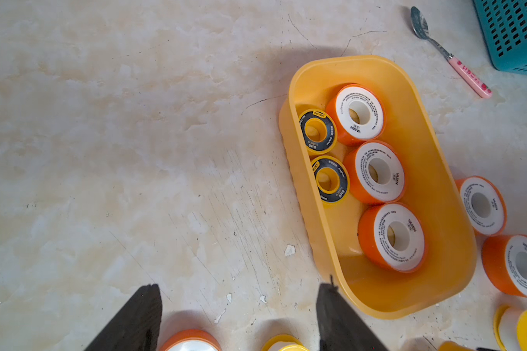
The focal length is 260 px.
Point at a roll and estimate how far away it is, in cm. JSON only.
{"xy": [517, 265], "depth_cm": 32.1}
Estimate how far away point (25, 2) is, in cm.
30.3
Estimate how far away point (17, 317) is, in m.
0.227
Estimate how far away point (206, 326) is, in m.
0.252
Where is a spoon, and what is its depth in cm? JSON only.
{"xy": [481, 88], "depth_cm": 39.5}
